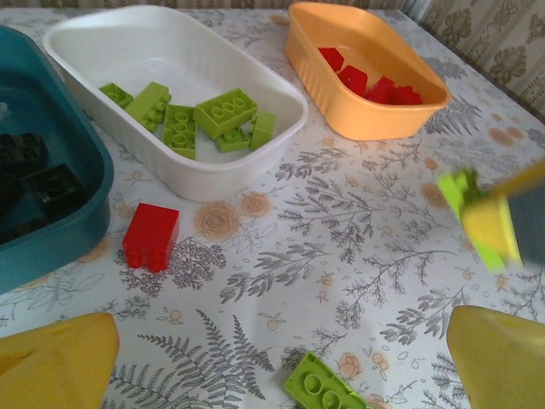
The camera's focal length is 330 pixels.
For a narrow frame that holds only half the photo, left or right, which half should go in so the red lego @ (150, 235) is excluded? right
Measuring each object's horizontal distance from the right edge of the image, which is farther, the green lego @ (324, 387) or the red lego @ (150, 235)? the red lego
